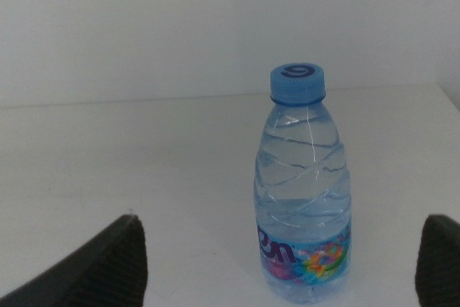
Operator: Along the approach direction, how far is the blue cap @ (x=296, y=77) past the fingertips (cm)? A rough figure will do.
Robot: 14 cm from the fingertips.
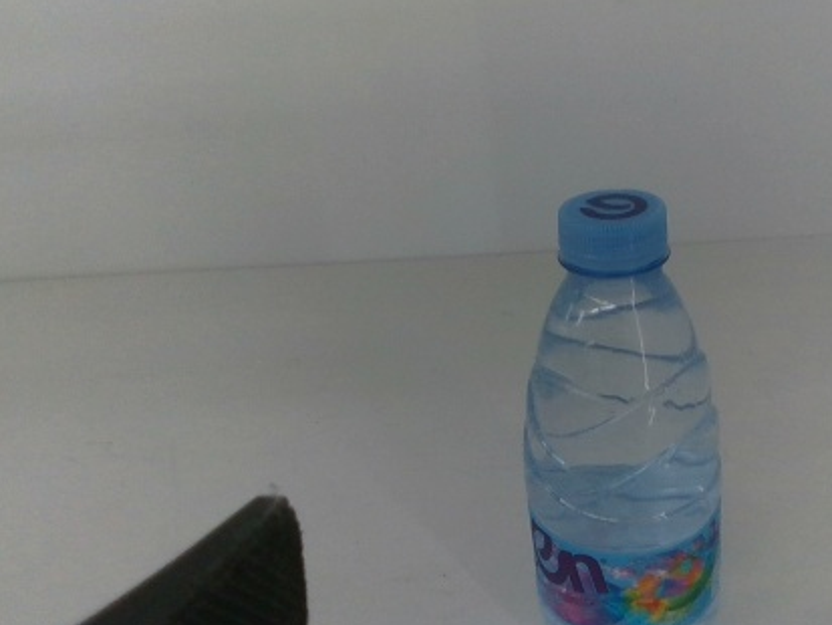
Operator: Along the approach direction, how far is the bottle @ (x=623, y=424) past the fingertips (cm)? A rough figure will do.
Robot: 14 cm from the fingertips.
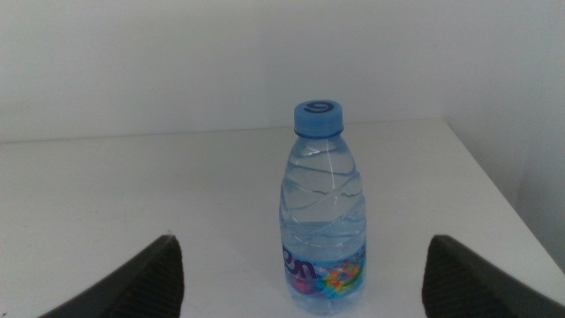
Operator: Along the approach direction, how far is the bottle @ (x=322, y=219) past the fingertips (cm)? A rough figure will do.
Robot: 14 cm from the fingertips.
